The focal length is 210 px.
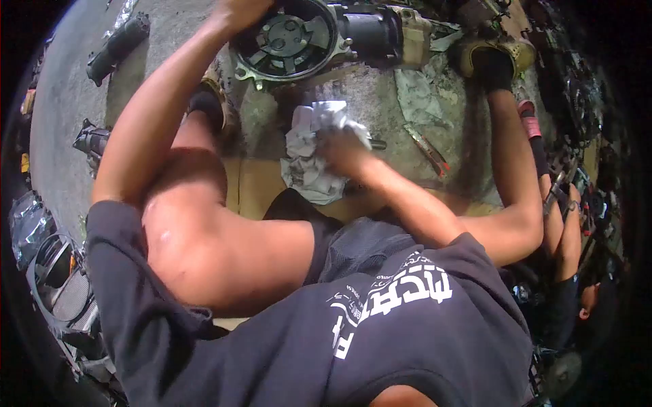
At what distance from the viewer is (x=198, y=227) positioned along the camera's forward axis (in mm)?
153

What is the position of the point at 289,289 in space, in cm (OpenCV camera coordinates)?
(-3.5, 9.9, 24.2)

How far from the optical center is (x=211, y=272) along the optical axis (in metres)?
0.141

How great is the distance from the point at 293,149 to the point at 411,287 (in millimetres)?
382

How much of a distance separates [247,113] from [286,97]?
10.6cm

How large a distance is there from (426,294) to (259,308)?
0.578 ft

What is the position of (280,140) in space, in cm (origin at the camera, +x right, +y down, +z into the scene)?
(-9.2, -16.7, 48.2)

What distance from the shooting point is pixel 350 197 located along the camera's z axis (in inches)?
23.89

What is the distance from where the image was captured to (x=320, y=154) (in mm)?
445

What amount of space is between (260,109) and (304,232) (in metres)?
0.332

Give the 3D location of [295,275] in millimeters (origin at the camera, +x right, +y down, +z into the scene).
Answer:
(-30, 87, 262)

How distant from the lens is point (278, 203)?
1.493 ft

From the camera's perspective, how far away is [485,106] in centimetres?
40.3

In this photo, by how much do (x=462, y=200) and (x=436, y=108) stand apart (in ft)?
0.900

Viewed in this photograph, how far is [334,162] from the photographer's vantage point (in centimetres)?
42.0

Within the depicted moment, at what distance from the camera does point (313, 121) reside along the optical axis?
17.33 inches

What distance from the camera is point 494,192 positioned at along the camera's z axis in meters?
0.503
